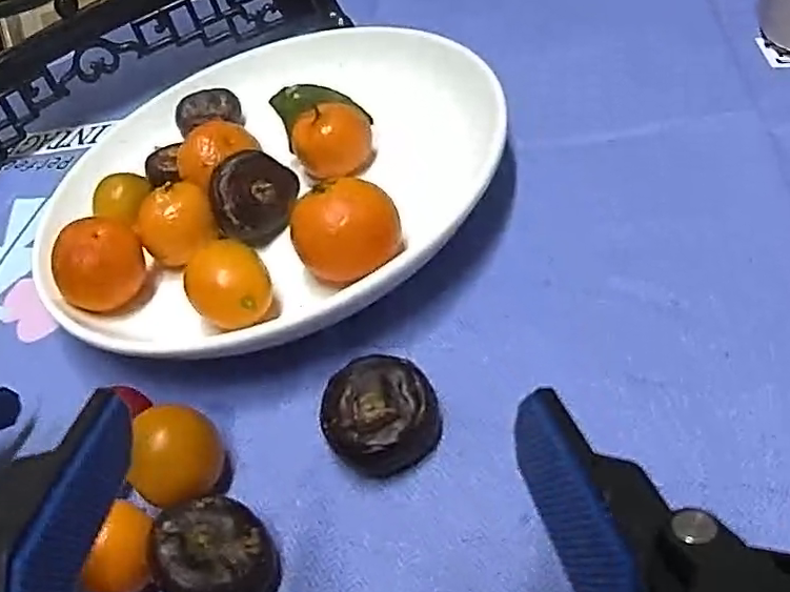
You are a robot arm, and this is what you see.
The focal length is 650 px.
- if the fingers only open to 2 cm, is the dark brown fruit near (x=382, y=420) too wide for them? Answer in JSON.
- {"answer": true}
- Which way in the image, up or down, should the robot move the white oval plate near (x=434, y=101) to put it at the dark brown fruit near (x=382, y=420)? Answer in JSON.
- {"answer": "down"}
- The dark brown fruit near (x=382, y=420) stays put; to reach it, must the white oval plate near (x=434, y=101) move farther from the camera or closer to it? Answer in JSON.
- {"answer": "closer"}
